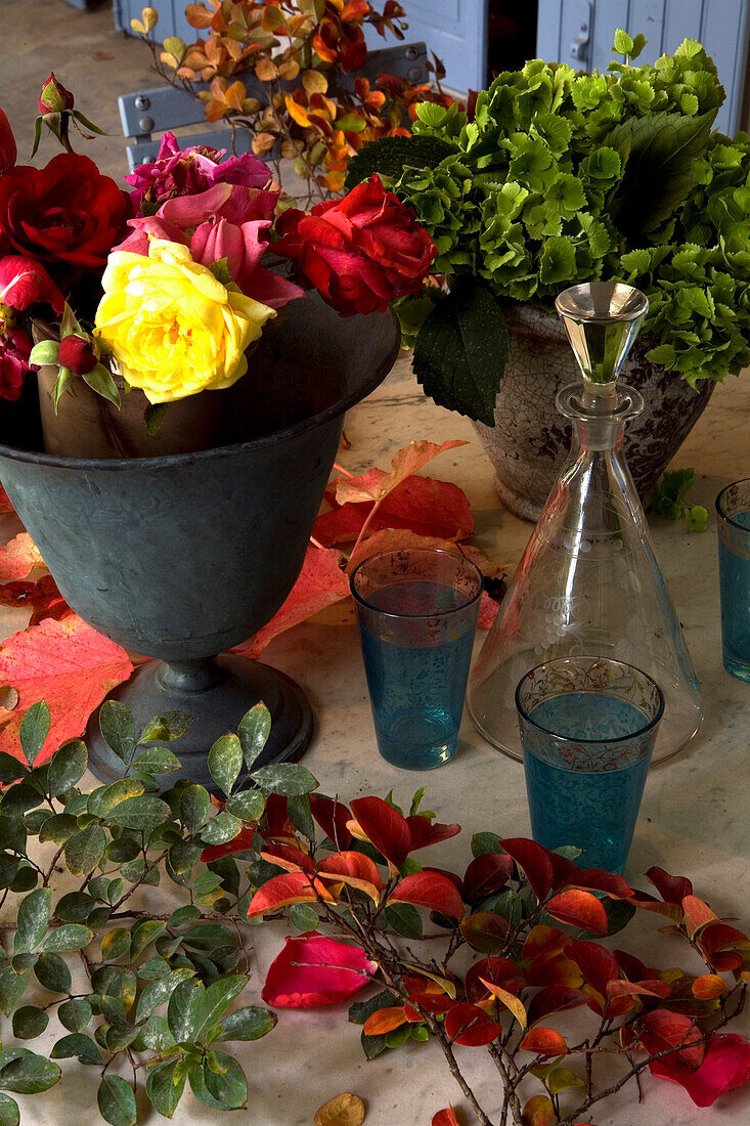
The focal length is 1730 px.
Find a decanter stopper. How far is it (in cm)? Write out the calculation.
Location: (602, 328)
Endpoints: (598, 394), (604, 282)
Size in pixels = √((604 − 598)² + (394 − 282)²) = 112 px
True size ≈ 6.7 cm
Depth = focal length × true size / size in pixels = 1730 × 6.7 / 112 = 103.5 cm
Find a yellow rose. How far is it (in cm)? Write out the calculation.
Location: (176, 322)
Endpoints: (103, 274), (244, 372)
Size in pixels = √((244 − 103)² + (372 − 274)²) = 172 px
True size ≈ 8.5 cm
Depth = focal length × true size / size in pixels = 1730 × 8.5 / 172 = 85.5 cm
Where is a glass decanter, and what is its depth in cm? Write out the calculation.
Location: (589, 549)
Endpoints: (518, 758), (606, 282)
Size in pixels = √((606 − 518)² + (758 − 282)²) = 484 px
True size ≈ 30.7 cm
Depth = focal length × true size / size in pixels = 1730 × 30.7 / 484 = 109.7 cm
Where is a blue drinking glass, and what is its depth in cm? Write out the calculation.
Location: (416, 649)
Endpoints: (416, 548), (416, 768)
Size in pixels = 768 − 548 = 220 px
True size ≈ 13.7 cm
Depth = focal length × true size / size in pixels = 1730 × 13.7 / 220 = 107.7 cm
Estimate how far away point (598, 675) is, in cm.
100.2
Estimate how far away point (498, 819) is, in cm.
105.4
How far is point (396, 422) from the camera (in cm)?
144.4
